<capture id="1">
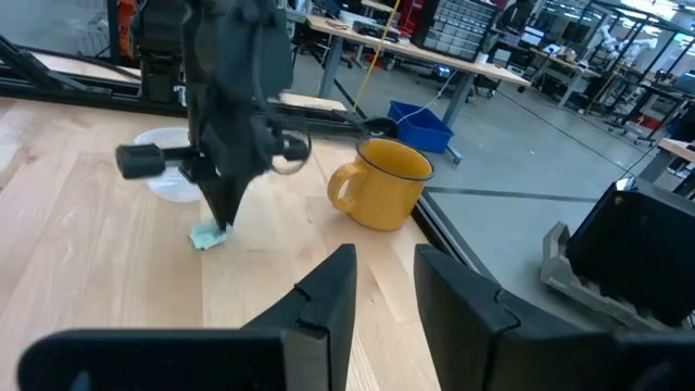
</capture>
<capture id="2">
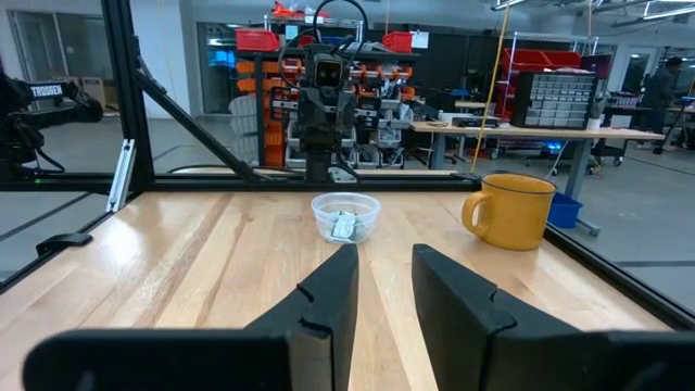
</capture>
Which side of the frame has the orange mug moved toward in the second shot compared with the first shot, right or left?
right

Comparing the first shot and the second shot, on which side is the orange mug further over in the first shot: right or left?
left

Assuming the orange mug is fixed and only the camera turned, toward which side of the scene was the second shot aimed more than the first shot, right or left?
left

